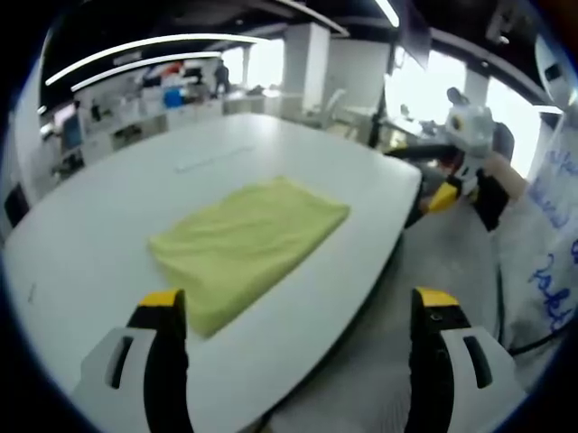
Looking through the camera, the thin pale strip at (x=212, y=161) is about 57 centimeters away.
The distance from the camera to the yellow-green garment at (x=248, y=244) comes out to 32 centimeters.
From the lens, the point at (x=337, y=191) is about 48 centimeters away.
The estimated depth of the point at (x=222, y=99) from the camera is 218 centimeters.
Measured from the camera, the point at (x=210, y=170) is 52 centimeters away.
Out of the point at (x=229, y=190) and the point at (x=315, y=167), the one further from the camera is the point at (x=315, y=167).
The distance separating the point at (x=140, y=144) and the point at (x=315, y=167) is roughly 90 centimeters.
